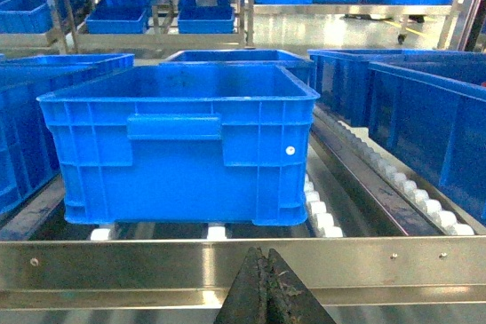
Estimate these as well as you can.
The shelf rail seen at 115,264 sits 39.8 cm from the camera.
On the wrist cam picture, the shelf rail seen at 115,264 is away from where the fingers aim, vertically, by 21.0 cm down.
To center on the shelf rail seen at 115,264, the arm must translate left.
